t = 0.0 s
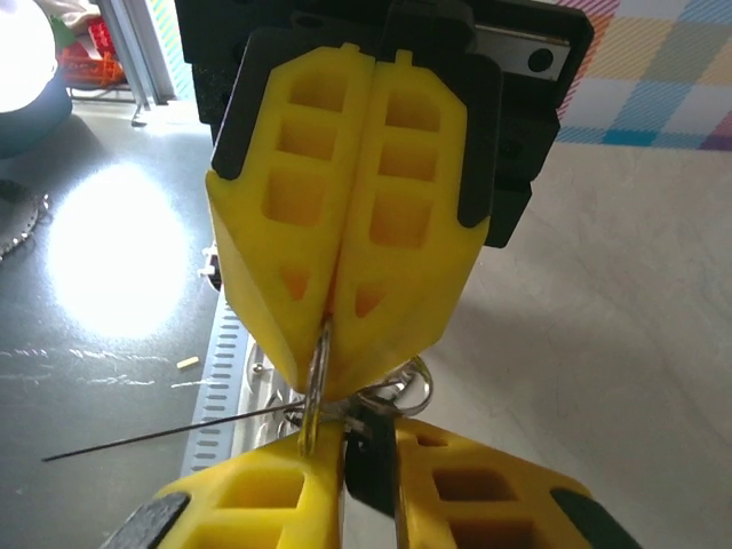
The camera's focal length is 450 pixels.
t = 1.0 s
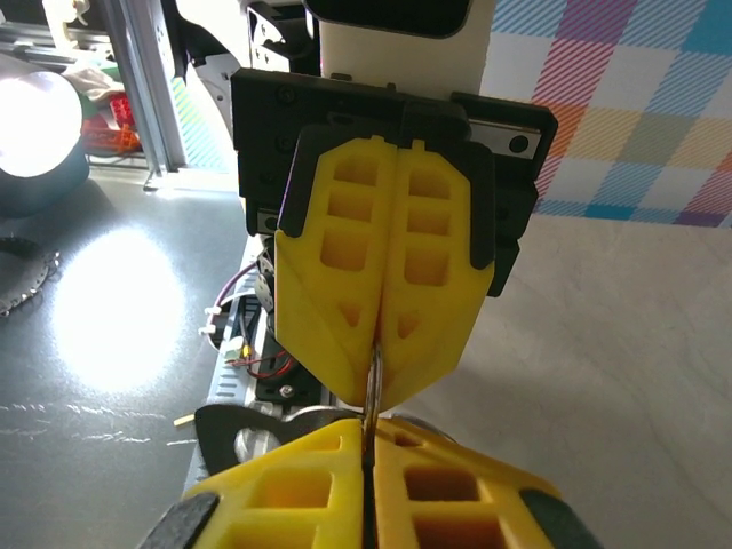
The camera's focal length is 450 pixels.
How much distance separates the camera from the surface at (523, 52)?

60.2 centimetres.

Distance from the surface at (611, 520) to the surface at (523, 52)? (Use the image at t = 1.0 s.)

56.6 centimetres.

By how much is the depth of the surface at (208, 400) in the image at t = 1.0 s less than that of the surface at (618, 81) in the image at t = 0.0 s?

19.6 centimetres.

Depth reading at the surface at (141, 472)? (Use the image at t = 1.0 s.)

41.9 centimetres.

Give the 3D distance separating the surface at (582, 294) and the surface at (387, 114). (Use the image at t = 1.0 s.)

58.5 centimetres.

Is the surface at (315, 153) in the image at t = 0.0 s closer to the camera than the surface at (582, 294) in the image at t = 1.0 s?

Yes.

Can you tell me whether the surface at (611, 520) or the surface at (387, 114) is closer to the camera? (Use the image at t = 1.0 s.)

The surface at (387, 114).

